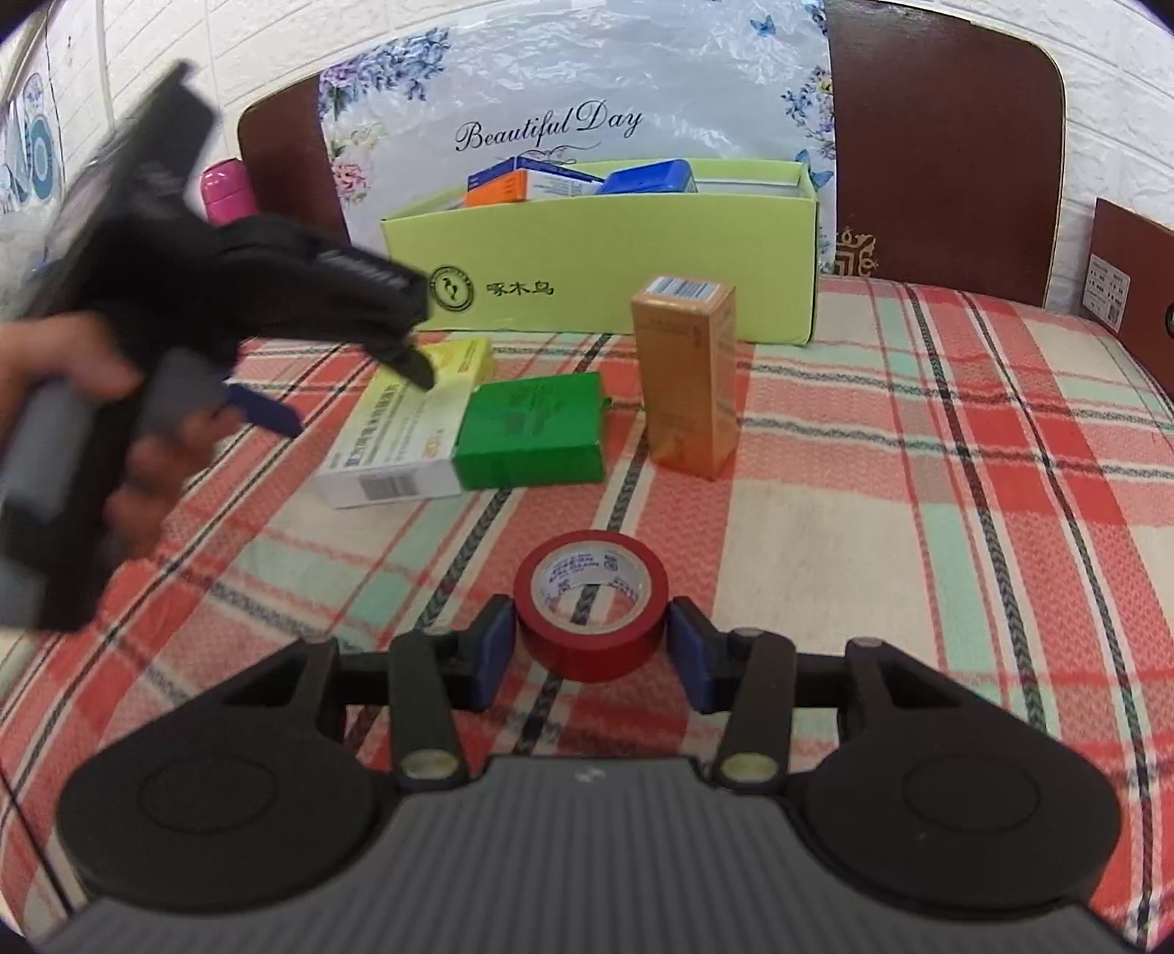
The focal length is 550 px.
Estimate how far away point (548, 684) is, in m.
0.153
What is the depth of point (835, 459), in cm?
21.9
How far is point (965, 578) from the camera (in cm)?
16.1
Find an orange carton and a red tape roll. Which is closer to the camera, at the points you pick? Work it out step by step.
Orange carton: at (682, 319), depth ≈ 17.2 cm
Red tape roll: at (580, 558), depth ≈ 14.7 cm
Depths: 14.7 < 17.2
Closer: red tape roll
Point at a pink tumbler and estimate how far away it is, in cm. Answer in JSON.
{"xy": [226, 190], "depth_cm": 44.2}
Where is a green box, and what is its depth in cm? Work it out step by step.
Position in the image: (527, 432)
Opposite edges: (458, 436), (601, 426)
Apparent size = √((601 - 458)² + (436 - 426)²) = 143 px
Actual size ≈ 6.0 cm
Depth = focal length × actual size / apparent size = 550 × 6.0 / 143 = 23.1 cm
